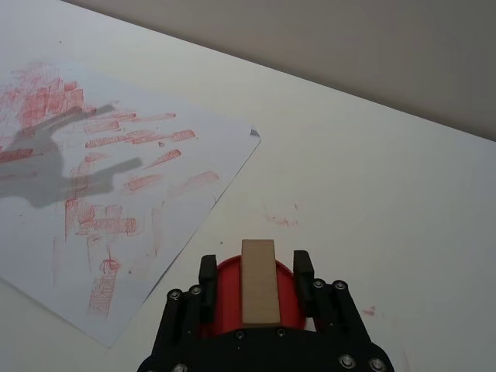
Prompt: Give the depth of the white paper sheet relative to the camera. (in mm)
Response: 248 millimetres or so.

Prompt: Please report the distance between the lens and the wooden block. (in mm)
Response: About 136 millimetres.

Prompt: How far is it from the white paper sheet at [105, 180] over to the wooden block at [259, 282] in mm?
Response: I get 171 millimetres.

